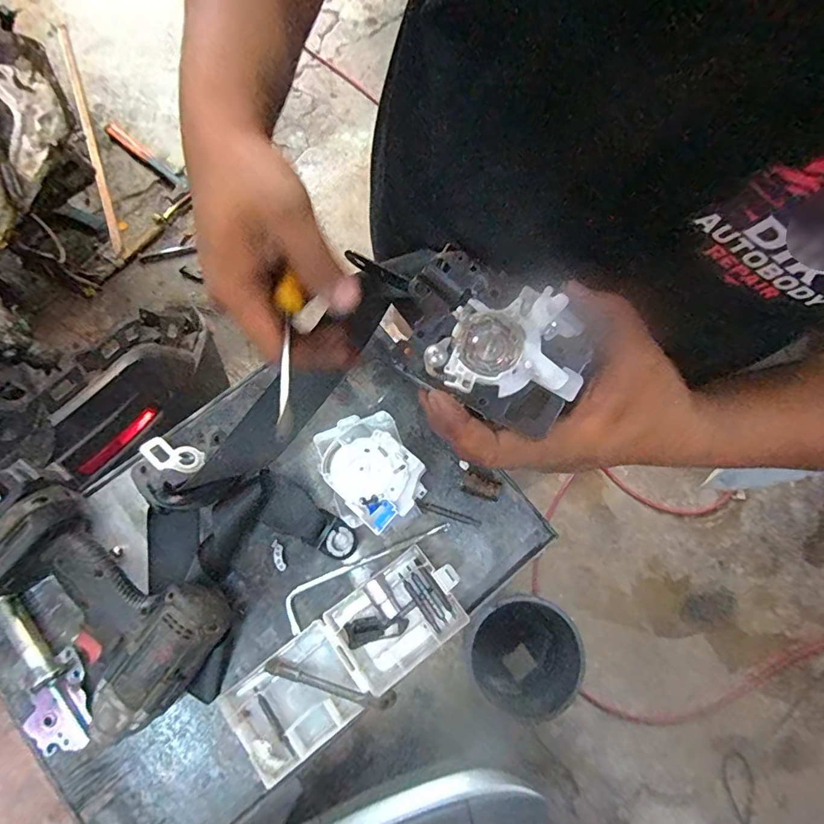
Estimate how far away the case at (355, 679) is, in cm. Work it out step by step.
Edge pixels: (241, 745), (460, 578)
Real size ≈ 25.5 cm
Apparent size = sqrt((460 - 241)^2 + (745 - 578)^2) = 275 px
Focal length ≈ 480 px
Depth = focal length * real size / apparent size = 480 * 25.5 / 275 = 44.5 cm
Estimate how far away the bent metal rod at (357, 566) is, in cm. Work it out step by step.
Edge pixels: (291, 633), (447, 523)
Real size ≈ 18.7 cm
Apparent size = sqrt((447 - 291)^2 + (633 - 523)^2) = 191 px
Depth = focal length * real size / apparent size = 480 * 18.7 / 191 = 47.0 cm
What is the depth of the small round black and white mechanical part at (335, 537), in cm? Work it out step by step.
Edge pixels: (323, 531), (355, 551)
Real size ≈ 3.7 cm
Apparent size = sqrt((355 - 323)^2 + (551 - 531)^2) = 38 px
Depth = focal length * real size / apparent size = 480 * 3.7 / 38 = 46.7 cm
